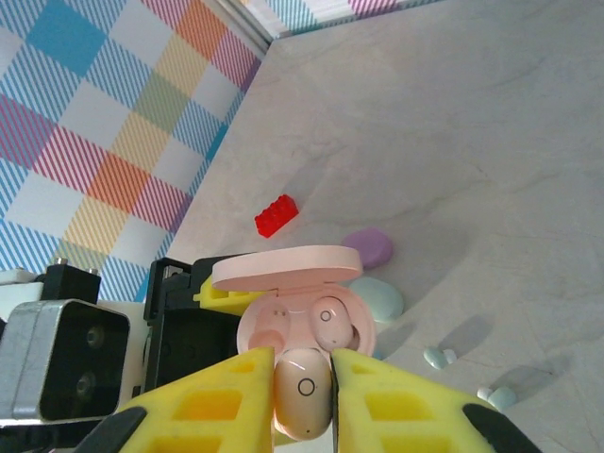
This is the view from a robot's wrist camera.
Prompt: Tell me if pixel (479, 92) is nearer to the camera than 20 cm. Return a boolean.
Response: false

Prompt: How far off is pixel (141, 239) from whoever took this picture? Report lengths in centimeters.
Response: It's about 73.9 cm away.

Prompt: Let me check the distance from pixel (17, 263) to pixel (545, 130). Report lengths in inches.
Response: The distance is about 30.0 in.

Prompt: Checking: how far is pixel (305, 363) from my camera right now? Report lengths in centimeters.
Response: The camera is 8.8 cm from pixel (305, 363).

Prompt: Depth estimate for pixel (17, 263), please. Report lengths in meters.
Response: Depth: 0.606 m.

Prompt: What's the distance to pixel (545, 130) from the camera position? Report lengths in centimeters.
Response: Maybe 36.0 cm.

